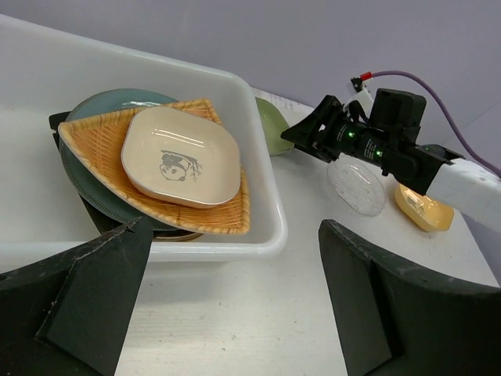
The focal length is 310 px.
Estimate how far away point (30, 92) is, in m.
0.423
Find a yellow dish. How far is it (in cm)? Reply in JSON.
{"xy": [423, 212], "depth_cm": 71.2}
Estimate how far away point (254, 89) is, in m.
0.726
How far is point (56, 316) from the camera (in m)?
0.078
